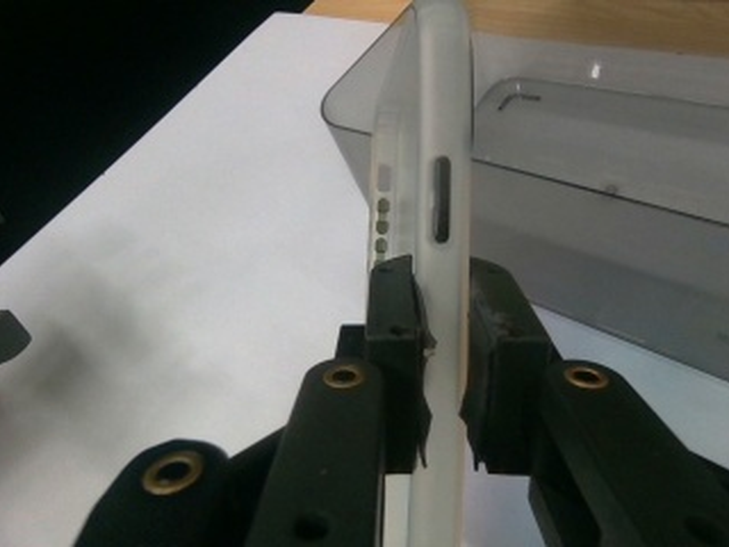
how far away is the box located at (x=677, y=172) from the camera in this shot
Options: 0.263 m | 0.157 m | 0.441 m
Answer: 0.263 m
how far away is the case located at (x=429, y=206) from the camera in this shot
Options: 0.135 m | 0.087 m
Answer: 0.087 m
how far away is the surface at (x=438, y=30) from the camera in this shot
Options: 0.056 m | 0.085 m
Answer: 0.085 m
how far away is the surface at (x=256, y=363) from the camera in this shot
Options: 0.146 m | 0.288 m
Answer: 0.288 m
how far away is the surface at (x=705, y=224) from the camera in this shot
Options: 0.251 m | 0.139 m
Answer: 0.139 m
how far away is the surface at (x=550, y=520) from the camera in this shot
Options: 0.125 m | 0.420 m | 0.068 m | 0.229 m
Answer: 0.068 m
